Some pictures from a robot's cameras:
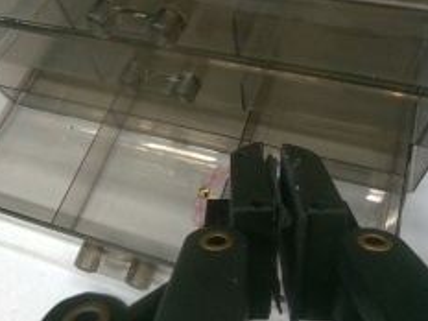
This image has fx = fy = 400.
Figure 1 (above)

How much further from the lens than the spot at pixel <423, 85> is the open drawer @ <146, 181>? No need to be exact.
0.08 metres

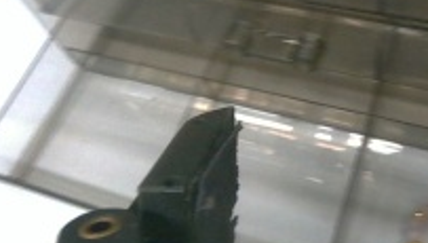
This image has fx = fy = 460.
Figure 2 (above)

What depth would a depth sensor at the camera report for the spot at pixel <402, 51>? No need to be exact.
0.14 metres

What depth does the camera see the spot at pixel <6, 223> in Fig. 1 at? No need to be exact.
0.21 metres

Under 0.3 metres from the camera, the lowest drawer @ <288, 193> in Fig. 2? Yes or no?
Yes

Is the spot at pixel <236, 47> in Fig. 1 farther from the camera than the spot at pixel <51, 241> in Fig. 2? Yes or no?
No

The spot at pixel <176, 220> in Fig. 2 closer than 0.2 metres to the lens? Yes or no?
Yes

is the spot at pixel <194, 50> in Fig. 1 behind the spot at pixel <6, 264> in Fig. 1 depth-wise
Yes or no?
No

